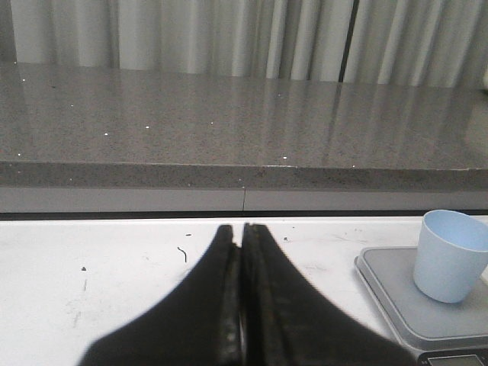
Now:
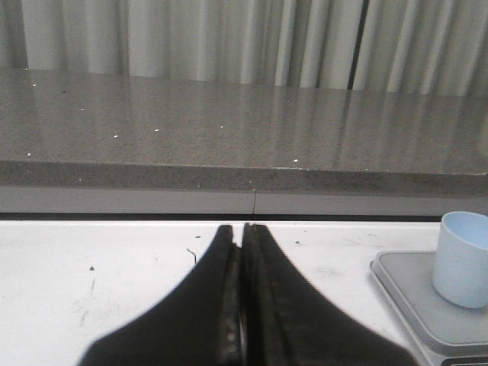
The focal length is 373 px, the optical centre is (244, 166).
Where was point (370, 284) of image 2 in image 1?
[354, 279]
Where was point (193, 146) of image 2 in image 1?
[183, 144]
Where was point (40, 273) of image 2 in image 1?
[33, 273]
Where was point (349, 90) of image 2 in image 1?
[340, 82]
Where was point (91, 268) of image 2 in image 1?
[83, 269]
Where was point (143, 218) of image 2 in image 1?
[134, 216]
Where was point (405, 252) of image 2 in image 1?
[388, 248]
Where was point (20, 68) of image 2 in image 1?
[9, 61]
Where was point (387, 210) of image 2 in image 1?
[374, 205]
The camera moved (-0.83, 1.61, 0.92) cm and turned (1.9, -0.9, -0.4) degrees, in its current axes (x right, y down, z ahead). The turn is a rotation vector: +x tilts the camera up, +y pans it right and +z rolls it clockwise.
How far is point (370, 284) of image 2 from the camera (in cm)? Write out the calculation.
Same point in image 1: (354, 279)
Lens distortion: small
Corrected for the turn = (354, 279) rotated by (-1.9, 0.9, 0.4) degrees = (361, 294)
Disparity in y = 294 - 284 = 10 px
Pixels from centre = 294 - 166 = 128 px
Depth = (focal length * move down - pixels from centre * move ahead) / disparity = (373 * 1.61 - 128 * 0.92) / 10 = (600.53 - 117.76) / 10 = 482.77 / 10 = 48.3 cm
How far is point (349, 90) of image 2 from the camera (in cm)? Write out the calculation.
Same point in image 1: (340, 82)
Lens distortion: small
Corrected for the turn = (340, 82) rotated by (-1.9, 0.9, 0.4) degrees = (346, 95)
Disparity in y = 95 - 90 = 5 px, too small to triangulate
Estimated depth ≈ 120.4 cm
